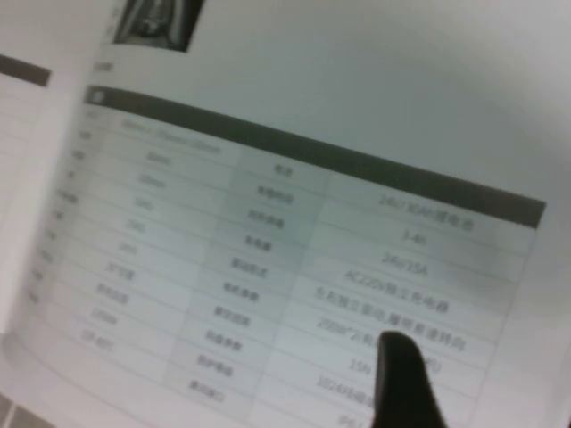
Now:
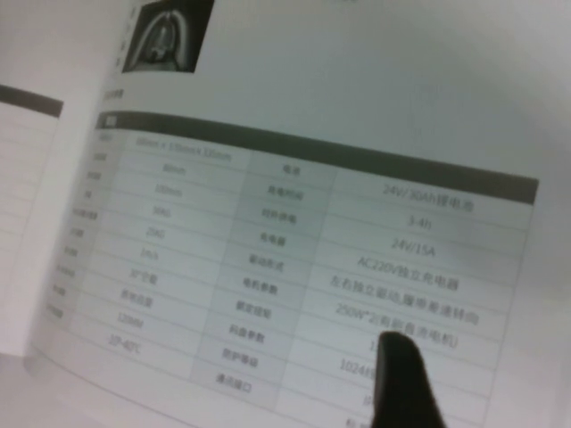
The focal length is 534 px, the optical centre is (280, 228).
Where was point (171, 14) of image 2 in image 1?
out of view
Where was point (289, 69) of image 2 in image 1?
out of view
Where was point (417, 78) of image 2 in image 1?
out of view
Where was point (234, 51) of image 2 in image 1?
out of view
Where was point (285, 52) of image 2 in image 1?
out of view
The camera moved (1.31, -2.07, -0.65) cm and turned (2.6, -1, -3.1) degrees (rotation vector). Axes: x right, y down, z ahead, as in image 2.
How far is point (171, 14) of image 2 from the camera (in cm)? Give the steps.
In image 1: out of view, so can't triangulate
Estimated depth ≈ 22.7 cm
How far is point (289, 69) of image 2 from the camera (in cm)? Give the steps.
In image 1: out of view, so can't triangulate
Estimated depth ≈ 19.7 cm
